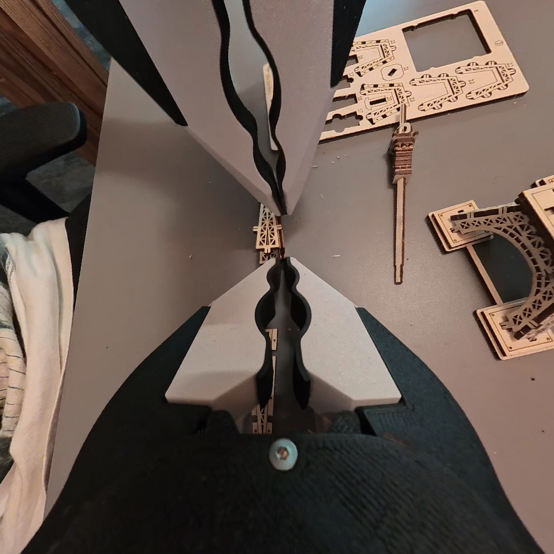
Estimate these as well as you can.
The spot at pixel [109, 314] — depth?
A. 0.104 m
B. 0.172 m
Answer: B
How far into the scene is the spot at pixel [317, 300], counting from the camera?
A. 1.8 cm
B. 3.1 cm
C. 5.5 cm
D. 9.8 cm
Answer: D
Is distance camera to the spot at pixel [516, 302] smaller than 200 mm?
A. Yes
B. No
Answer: A
